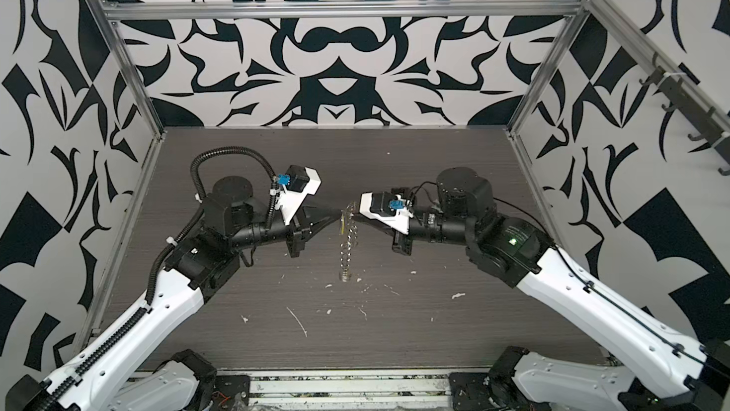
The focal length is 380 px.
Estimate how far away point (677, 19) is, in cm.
71.4
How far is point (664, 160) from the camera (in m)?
0.74
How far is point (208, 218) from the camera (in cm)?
53.4
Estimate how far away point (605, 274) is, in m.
0.89
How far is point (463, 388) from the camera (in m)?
0.76
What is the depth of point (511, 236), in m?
0.50
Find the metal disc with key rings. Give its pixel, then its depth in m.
(348, 239), 0.650 m
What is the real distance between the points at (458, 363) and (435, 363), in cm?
5.0
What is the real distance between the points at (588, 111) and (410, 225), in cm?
68.4
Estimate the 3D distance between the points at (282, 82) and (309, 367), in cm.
76.7
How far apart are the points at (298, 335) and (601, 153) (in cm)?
82.7
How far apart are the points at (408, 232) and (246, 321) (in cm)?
47.4
